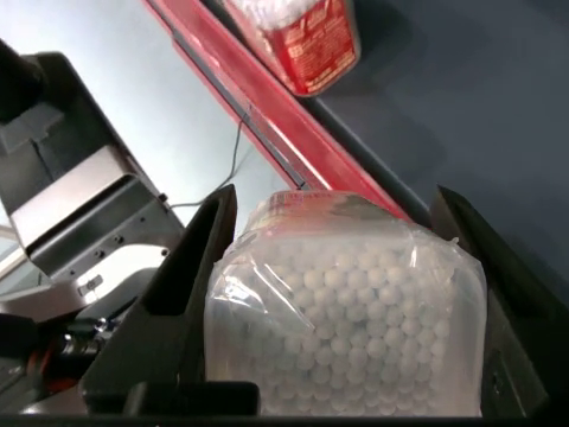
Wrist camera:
| proximity winner point <238, 146> vs point <526, 350> | point <526, 350> |
| proximity winner point <325, 145> vs point <189, 304> | point <189, 304> |
| proximity winner point <556, 276> vs point <158, 408> | point <158, 408> |
| distance camera to point <174, 326> | 0.079 metres |
| point <189, 304>–point <526, 350> distance | 0.067 metres |
| est. distance point <238, 146> to point <556, 276> | 1.264 metres |
